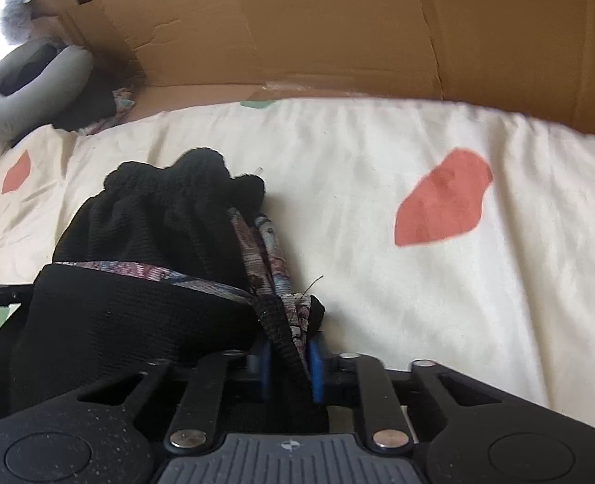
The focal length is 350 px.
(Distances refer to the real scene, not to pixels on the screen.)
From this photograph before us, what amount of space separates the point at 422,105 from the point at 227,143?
0.163 m

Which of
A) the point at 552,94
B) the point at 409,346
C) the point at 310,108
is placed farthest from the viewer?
the point at 310,108

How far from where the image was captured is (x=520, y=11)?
0.475 ft

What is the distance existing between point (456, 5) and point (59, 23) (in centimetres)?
68.4

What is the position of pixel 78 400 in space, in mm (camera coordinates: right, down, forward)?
(-49, 35, 59)

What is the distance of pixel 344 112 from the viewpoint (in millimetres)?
258

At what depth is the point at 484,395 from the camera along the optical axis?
6.8 cm

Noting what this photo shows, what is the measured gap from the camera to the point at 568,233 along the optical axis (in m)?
0.142

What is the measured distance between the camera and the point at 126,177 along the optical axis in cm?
22.2

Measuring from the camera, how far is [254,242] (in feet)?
0.570

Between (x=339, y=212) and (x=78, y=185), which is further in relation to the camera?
(x=78, y=185)

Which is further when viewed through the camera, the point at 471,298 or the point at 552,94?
the point at 552,94

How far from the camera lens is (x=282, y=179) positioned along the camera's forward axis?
0.780 ft

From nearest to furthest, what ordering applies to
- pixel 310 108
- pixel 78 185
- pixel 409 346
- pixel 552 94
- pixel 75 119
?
pixel 409 346
pixel 552 94
pixel 310 108
pixel 78 185
pixel 75 119

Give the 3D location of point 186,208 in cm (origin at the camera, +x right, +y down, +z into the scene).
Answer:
(-6.1, -1.9, 18.2)

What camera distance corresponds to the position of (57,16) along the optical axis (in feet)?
1.425

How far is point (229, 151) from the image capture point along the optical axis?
0.276m

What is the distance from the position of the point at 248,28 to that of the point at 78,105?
1.169 feet

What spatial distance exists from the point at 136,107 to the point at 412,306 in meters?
0.526

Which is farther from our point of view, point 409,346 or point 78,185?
point 78,185

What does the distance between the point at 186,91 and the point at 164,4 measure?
0.453ft

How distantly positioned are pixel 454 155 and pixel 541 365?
136 millimetres

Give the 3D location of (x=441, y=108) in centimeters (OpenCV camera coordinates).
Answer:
(10.5, -9.9, 22.6)
